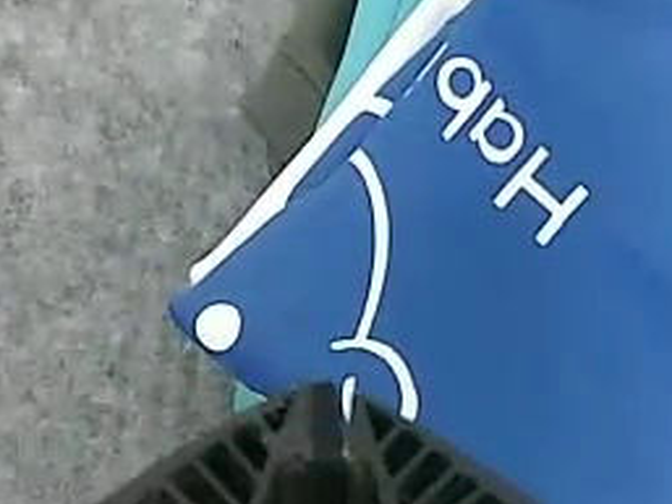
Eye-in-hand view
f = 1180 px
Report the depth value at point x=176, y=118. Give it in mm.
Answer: I'd estimate 318 millimetres.
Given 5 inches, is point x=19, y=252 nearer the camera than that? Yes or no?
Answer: no
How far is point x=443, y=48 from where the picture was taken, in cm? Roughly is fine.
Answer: Close to 28 centimetres.
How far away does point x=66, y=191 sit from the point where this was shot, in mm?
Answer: Close to 307 millimetres.
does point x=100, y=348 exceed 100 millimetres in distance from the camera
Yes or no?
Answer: yes
